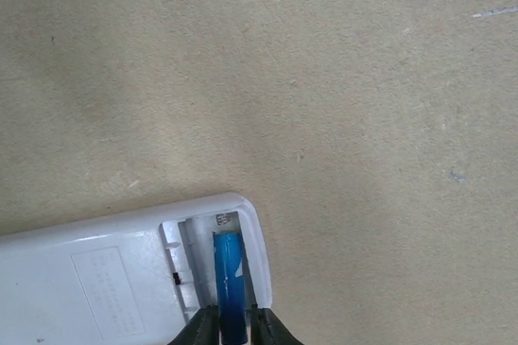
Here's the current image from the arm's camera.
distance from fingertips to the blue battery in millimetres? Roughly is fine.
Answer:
10 mm
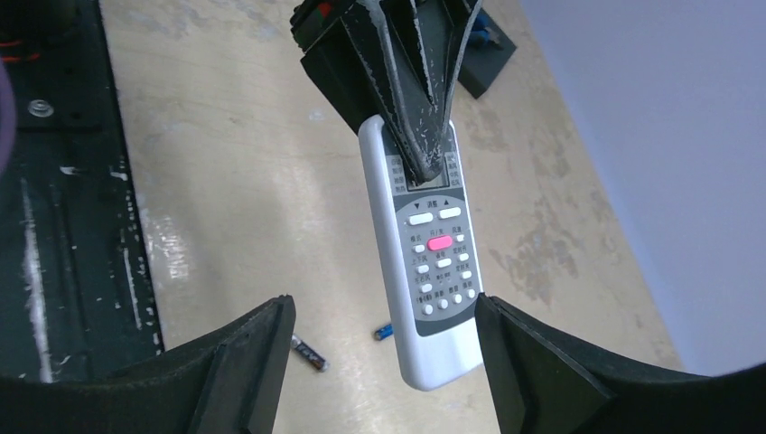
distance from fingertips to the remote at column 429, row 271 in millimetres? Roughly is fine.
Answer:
44 mm
